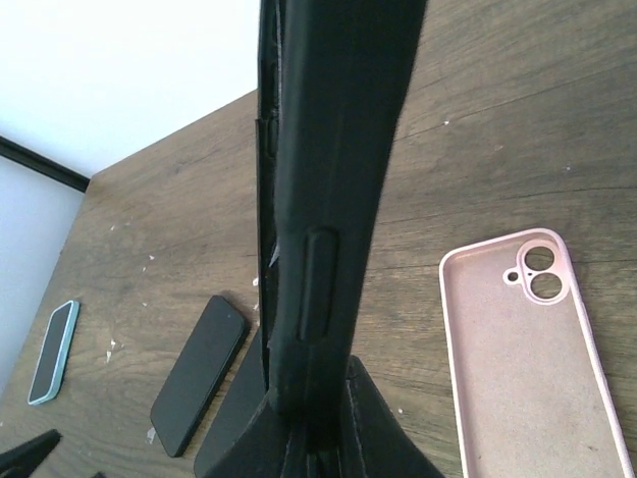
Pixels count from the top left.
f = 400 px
[request] Need depth of the case at column 532, row 370 from the camera.
[reply] 0.221m
[request] Work out how far point column 614, row 231 is from the camera's viewpoint.
[reply] 0.224m
[request] What distance is point column 34, row 315 from the camera at?
[reply] 0.808m
[request] How far into the scene is point column 151, row 51, counting from the camera?
[reply] 0.518m
[request] Ranking point column 111, row 405 and point column 16, row 201 by distance from the camera, which comes out farther?
[reply] Point column 16, row 201
